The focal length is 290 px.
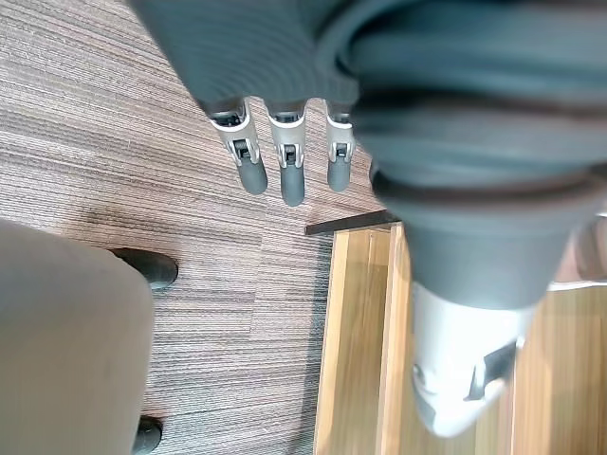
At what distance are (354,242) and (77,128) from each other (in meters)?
0.520

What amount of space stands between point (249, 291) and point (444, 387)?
21.83 inches

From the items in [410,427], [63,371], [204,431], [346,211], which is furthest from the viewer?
[346,211]

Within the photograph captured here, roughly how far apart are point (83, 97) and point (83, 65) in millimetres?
53

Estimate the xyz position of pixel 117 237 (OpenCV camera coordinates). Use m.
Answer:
(-0.333, 0.003, 0.489)

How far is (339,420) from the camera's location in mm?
559

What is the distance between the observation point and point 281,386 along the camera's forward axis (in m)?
0.629

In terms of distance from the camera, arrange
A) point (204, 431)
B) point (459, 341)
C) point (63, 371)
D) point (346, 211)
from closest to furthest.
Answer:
point (459, 341) → point (63, 371) → point (204, 431) → point (346, 211)

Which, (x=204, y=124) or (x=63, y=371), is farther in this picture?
(x=204, y=124)

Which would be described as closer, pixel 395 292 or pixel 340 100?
pixel 340 100

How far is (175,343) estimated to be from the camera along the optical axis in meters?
0.531

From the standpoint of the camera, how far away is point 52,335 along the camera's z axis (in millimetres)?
119

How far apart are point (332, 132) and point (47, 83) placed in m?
0.558

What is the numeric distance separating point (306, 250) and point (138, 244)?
33.6cm

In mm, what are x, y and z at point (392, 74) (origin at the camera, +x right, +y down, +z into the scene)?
(13, -27, 48)

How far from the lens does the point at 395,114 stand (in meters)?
0.049

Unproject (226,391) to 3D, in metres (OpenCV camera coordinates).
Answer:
(-0.172, 0.312, 0.573)

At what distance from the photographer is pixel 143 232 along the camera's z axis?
0.508m

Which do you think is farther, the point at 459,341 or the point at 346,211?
the point at 346,211

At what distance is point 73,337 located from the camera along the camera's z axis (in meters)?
0.130

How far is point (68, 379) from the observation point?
12.1 cm

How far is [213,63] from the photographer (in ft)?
0.223

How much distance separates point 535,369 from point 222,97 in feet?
1.119
